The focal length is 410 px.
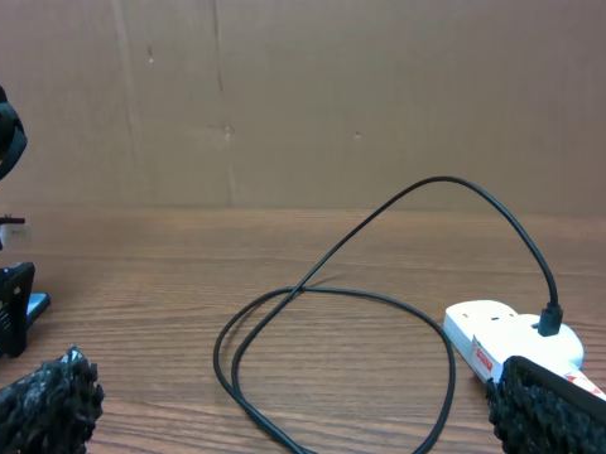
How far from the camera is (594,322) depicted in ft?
1.250

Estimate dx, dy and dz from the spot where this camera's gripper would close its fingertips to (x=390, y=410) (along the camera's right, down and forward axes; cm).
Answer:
(6.5, 10.0, 20.5)

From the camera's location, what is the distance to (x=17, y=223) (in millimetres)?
407

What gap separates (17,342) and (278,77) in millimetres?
431

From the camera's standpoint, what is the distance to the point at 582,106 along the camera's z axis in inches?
21.17

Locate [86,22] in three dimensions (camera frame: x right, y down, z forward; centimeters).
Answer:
(-30.0, -28.5, 56.2)

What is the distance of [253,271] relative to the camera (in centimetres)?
47.6

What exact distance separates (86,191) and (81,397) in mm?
666

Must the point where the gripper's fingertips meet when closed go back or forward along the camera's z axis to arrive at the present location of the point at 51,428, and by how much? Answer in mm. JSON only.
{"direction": "back", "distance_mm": 17}

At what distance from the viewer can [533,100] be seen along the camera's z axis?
1.777 ft

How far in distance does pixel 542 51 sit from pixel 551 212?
0.749 ft

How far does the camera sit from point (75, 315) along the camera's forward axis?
16.04 inches

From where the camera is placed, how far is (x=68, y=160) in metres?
0.651

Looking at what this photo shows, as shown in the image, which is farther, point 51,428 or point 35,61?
point 35,61

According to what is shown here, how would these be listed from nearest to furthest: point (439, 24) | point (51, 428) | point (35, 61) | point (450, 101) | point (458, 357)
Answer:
1. point (51, 428)
2. point (458, 357)
3. point (439, 24)
4. point (450, 101)
5. point (35, 61)

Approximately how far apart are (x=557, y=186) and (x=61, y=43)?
2.425ft

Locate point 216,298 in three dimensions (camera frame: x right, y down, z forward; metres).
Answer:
(-0.090, 0.075, 0.431)

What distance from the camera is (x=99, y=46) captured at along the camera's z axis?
0.573m

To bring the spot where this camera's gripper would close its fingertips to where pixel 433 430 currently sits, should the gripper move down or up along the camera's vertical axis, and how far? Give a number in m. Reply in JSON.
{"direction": "down", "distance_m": 0.105}

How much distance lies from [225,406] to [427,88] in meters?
0.462

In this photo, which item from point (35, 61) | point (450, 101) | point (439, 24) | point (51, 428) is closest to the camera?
point (51, 428)

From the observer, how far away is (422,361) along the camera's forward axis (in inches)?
13.44

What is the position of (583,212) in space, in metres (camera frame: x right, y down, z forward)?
(0.413, -0.021, 0.598)

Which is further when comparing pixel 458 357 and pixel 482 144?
pixel 482 144

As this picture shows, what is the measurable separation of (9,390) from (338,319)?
0.338 m

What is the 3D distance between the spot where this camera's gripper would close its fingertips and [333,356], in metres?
0.267
